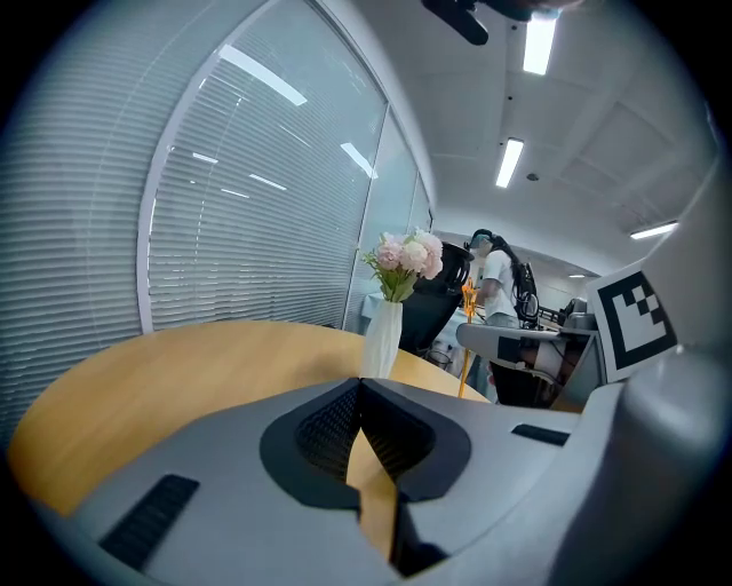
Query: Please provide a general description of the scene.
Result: A gripper is positioned over a rounded wooden table that holds a white vase of pale pink flowers. Glass partitions with horizontal blinds line the left side, and a person in a white top stands in the background near dark office furniture. Bright rectangular lights illuminate the white ceiling.
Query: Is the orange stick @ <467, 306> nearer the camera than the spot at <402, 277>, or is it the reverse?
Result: the orange stick @ <467, 306>
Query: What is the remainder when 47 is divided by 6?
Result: The remainder is 5.
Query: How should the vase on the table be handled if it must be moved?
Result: It should be gripped gently but securely around its body and kept upright so that the flowers do not spill out.
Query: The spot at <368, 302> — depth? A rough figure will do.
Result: 152 cm
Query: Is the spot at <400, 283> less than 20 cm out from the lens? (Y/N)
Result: N
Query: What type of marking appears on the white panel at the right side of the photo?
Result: The white panel bears a black-and-white square marker made of blocky shapes, similar to a fiducial tag.
